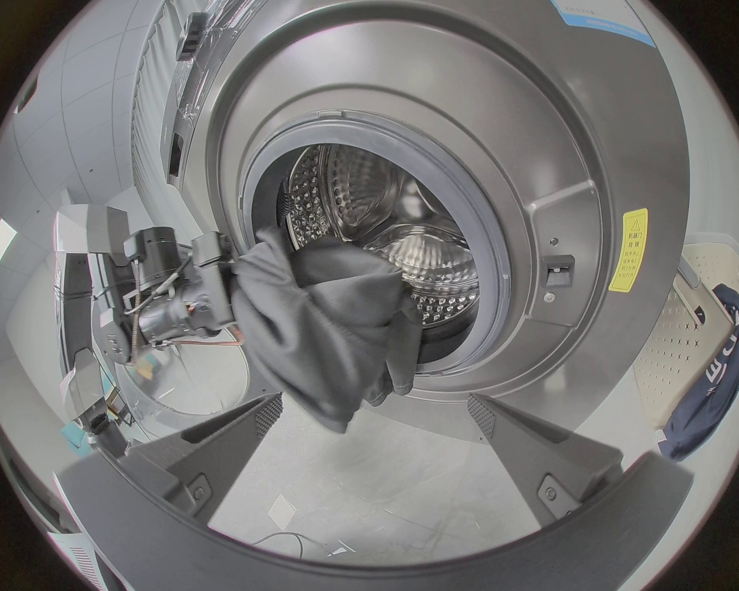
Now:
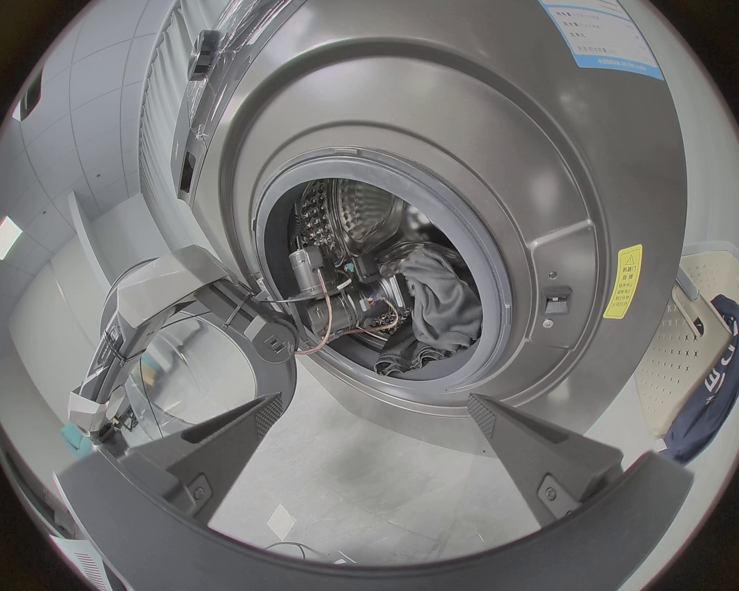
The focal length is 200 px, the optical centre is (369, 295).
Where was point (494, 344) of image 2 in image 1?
[492, 320]
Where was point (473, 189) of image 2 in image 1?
[465, 147]
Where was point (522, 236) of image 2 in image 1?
[519, 199]
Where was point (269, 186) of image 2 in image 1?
[255, 158]
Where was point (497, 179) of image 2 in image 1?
[490, 136]
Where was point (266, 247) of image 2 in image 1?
[254, 226]
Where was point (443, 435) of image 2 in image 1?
[439, 421]
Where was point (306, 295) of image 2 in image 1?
moved
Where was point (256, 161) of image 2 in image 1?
[242, 136]
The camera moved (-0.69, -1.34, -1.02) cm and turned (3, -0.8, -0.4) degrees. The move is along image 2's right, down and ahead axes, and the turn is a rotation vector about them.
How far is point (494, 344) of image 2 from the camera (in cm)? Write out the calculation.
In image 1: (492, 320)
Lens distortion: too large to triangulate
Depth ≈ 15.3 cm
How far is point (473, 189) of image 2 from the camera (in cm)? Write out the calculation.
In image 1: (465, 147)
Lens distortion: too large to triangulate
Depth ≈ 10.1 cm
